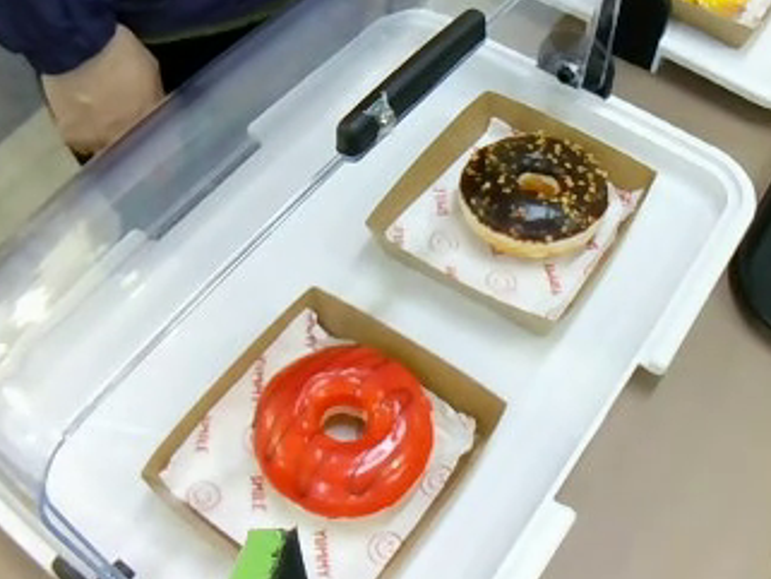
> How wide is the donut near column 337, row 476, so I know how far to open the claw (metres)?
The donut near column 337, row 476: about 0.089 metres.
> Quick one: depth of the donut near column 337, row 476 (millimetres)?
Estimated at 406 millimetres.
